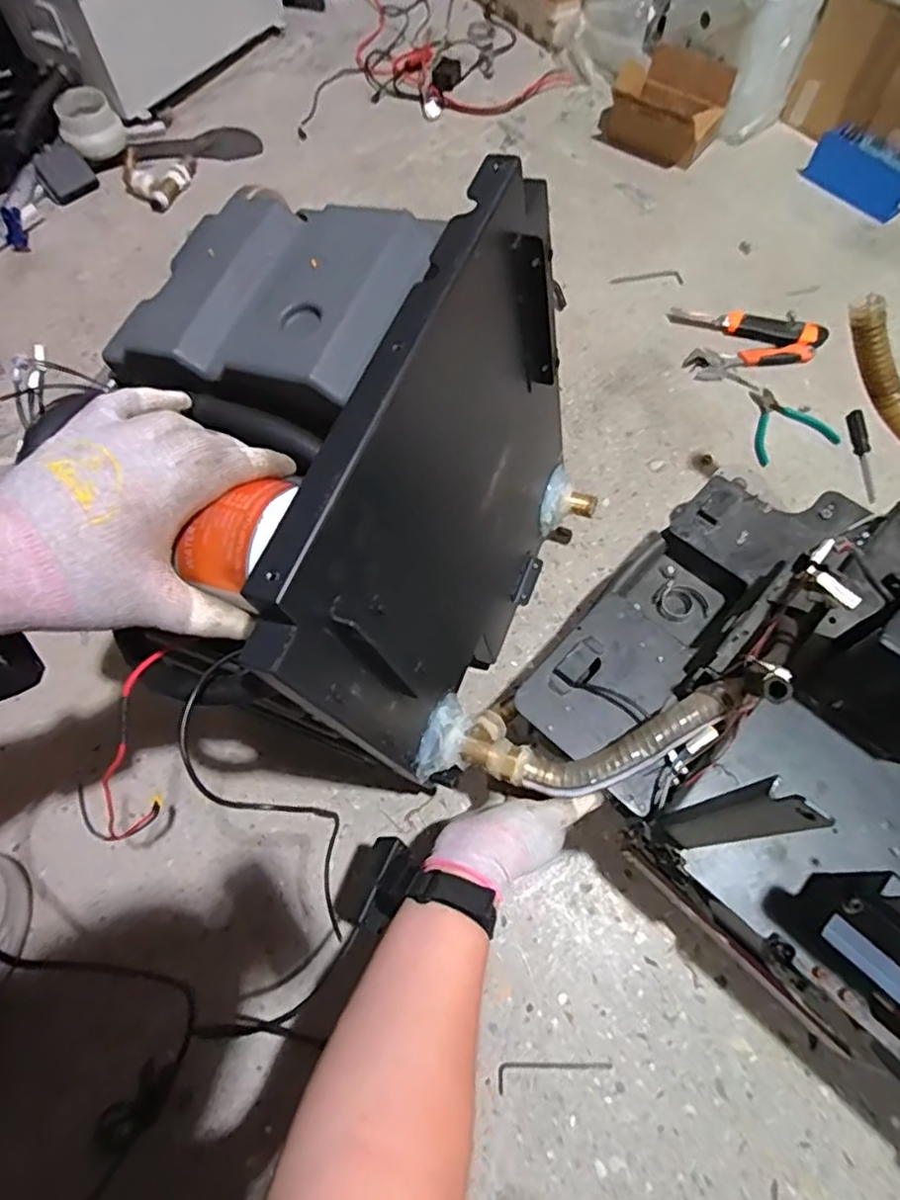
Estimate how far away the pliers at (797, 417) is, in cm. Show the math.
Opposite edges: (753, 438), (841, 438)
True size parallel to the image plane ≈ 11.8 cm
Apparent size = 841 - 753 = 88 px
Focal length ≈ 630 px
Depth = focal length * true size / apparent size = 630 * 11.8 / 88 = 84.5 cm
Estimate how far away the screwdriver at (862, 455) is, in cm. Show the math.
Opposite edges: (853, 410), (873, 503)
True size parallel to the image plane ≈ 12.6 cm
Apparent size = sqrt((873 - 853)^2 + (503 - 410)^2) = 95 px
Depth = focal length * true size / apparent size = 630 * 12.6 / 95 = 83.6 cm
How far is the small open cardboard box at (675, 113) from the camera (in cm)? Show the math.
Opposite edges: (689, 49), (644, 160)
True size parallel to the image plane ≈ 20.5 cm
Apparent size = sqrt((689 - 644)^2 + (160 - 49)^2) = 120 px
Depth = focal length * true size / apparent size = 630 * 20.5 / 120 = 107.6 cm
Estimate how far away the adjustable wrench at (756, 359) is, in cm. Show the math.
Opposite edges: (683, 365), (813, 358)
True size parallel to the image plane ≈ 18.5 cm
Apparent size = sqrt((813 - 683)^2 + (365 - 358)^2) = 130 px
Depth = focal length * true size / apparent size = 630 * 18.5 / 130 = 89.7 cm
